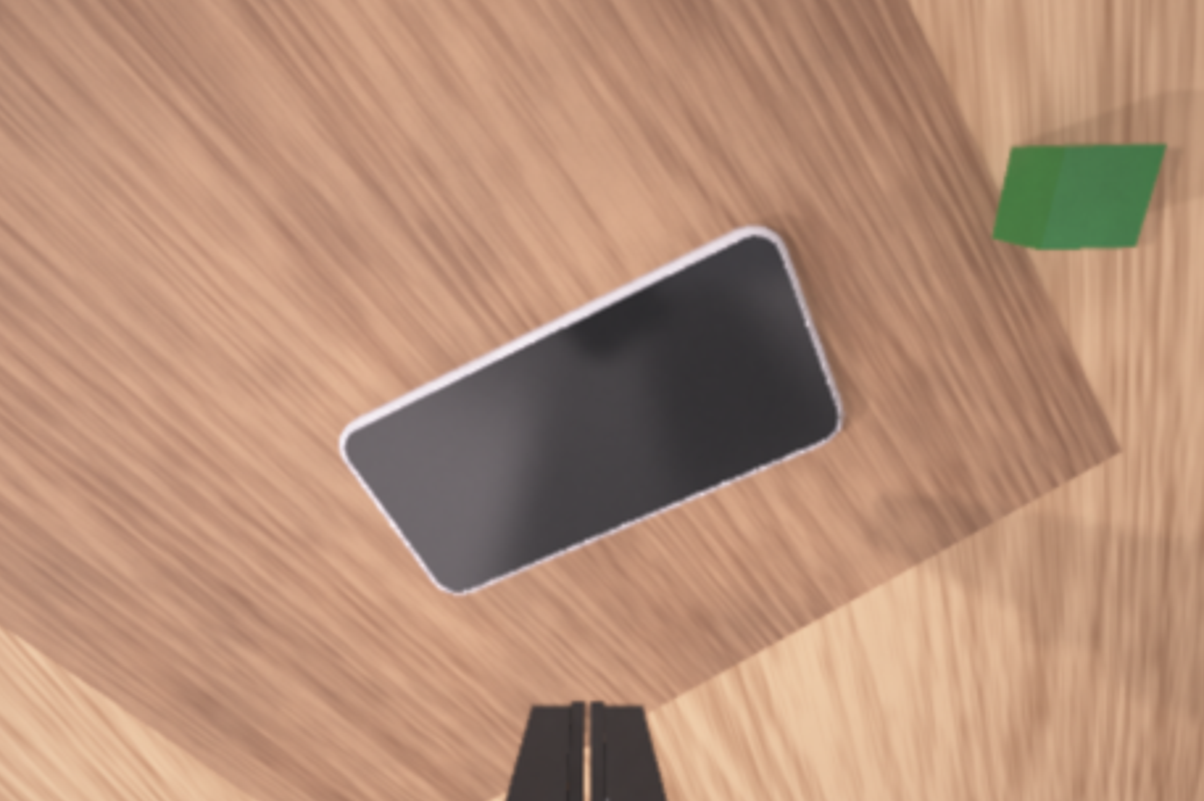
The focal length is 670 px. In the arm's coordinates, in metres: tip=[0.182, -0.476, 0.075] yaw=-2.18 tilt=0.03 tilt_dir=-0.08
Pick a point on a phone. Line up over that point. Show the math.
Phone: pixel (602, 414)
Where the gripper would land: (596, 444)
Offset right in the picture: about 0.002 m
Offset up in the picture: about 0.010 m
Picture right, in the arm's axes = (cos(yaw), sin(yaw)) = (cos(-2.18), sin(-2.18)) = (-0.572, -0.820)
Picture up, in the arm's axes = (-sin(yaw), cos(yaw)) = (0.820, -0.572)
Move = offset right * picture right + offset up * picture up = 0.002 * (-0.572, -0.820) + 0.010 * (0.820, -0.572) = (0.007, -0.007) m
Target = tip + move = (0.182, -0.476) + (0.007, -0.007) = (0.189, -0.483) m
Distance to move = sqrt(0.007^2 + (-0.007)^2) = 0.010 m
Lined up before the move (within 0.02 m)? 0.010 < 0.02, so yes
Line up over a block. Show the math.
Block: pixel (1078, 196)
Where the gripper would land: (596, 444)
Offset right in the picture: about 0.124 m
Offset up in the picture: about 0.081 m
Picture right, in the arm's axes = (cos(yaw), sin(yaw)) = (cos(-2.18), sin(-2.18)) = (-0.572, -0.820)
Picture up, in the arm's axes = (-sin(yaw), cos(yaw)) = (0.820, -0.572)
Move = offset right * picture right + offset up * picture up = 0.124 * (-0.572, -0.820) + 0.081 * (0.820, -0.572) = (-0.005, -0.148) m
Target = tip + move = (0.182, -0.476) + (-0.005, -0.148) = (0.177, -0.624) m
Distance to move = sqrt((-0.005)^2 + (-0.148)^2) = 0.148 m
Lined up before the move (within 0.02 m)? 0.148 >= 0.02, so no
